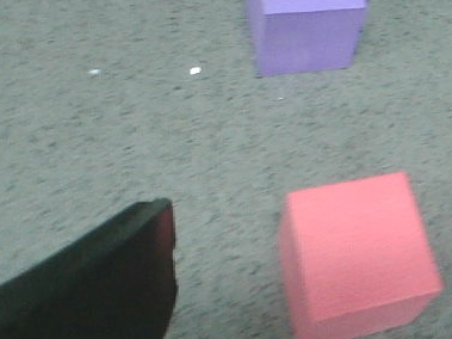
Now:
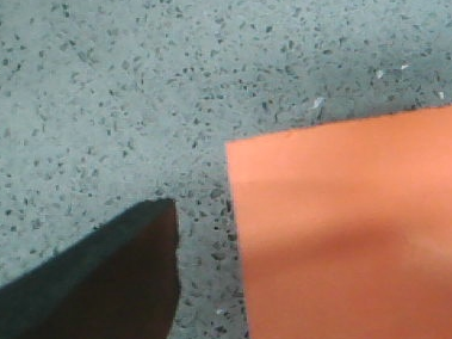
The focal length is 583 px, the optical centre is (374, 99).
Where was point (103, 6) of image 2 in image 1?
[414, 18]
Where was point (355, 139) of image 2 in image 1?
out of view
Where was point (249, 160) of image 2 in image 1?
out of view
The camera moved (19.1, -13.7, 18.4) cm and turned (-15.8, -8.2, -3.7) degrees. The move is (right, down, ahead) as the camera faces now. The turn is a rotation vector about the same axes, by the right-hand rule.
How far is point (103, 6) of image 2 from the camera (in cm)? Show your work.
In image 1: (414, 18)
Lens distortion: small
Corrected for the turn = (414, 18) rotated by (15.8, 8.2, 3.7) degrees = (518, -155)
Disparity in x = 518 - 103 = 415 px
Pixels from centre = 518 - 374 = 144 px
Depth = (focal length * move right - pixels from centre * move ahead) / disparity = (583 * 19.1 - 144 * 18.4) / 415 = (11135.3 - 2649.6) / 415 = 8485.7 / 415 = 20.4 cm
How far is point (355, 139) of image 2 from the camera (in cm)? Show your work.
In image 1: out of view, so can't triangulate
Estimated depth: about 13.8 cm
